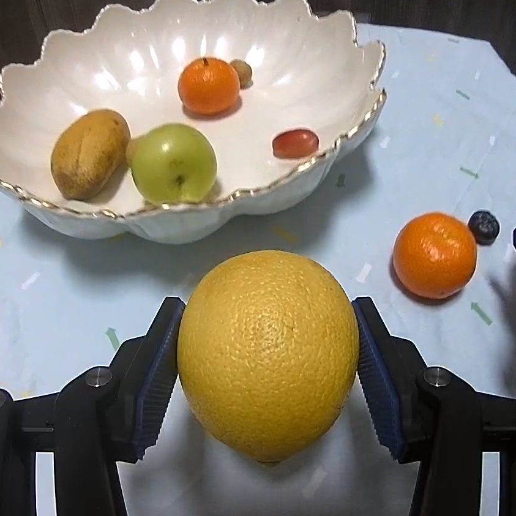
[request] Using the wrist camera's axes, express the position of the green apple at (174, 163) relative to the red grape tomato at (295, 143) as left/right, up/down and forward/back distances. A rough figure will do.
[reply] 66mm to the left, 18mm down, 44mm back
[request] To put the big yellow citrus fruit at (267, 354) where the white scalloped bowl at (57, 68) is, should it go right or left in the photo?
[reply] left
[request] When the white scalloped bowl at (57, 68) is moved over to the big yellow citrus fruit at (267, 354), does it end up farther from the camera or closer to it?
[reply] closer
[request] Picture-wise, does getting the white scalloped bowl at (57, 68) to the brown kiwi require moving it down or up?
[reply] down
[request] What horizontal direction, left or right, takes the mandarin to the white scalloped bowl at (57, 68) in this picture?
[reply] left
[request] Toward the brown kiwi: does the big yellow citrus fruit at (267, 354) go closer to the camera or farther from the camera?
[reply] farther
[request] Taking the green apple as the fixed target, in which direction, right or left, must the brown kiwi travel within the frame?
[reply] right
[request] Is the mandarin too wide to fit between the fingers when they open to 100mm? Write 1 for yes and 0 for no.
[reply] 0
